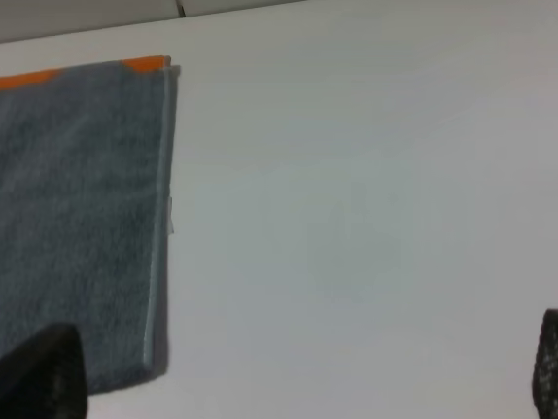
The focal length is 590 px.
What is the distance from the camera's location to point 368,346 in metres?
0.398

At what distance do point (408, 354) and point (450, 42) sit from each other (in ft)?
1.135

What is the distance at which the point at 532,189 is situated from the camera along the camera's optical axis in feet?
1.544

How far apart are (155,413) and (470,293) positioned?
22.8cm

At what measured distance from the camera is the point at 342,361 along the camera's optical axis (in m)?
0.393

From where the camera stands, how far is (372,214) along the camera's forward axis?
1.536 feet

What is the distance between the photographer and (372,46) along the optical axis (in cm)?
60.4

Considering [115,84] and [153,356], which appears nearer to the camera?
[153,356]

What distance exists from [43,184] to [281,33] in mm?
288

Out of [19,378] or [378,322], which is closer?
[19,378]

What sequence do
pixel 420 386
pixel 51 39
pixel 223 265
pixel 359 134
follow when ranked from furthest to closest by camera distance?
pixel 51 39
pixel 359 134
pixel 223 265
pixel 420 386

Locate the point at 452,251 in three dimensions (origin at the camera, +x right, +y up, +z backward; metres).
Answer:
(0.129, -0.031, -0.440)

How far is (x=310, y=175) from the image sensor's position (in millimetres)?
500

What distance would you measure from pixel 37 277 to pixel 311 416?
0.743 ft

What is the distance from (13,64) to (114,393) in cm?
39.9

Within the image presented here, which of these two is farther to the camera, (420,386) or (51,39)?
(51,39)

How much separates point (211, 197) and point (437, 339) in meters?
0.213

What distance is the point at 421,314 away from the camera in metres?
0.409

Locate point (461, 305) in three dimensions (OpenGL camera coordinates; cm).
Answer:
(12.7, -6.7, -41.1)

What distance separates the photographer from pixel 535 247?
436mm

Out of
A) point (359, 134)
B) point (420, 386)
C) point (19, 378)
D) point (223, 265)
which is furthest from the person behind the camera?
point (359, 134)

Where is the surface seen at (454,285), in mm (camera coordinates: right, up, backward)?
(125, -54, -422)

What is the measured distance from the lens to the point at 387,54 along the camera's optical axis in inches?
23.34
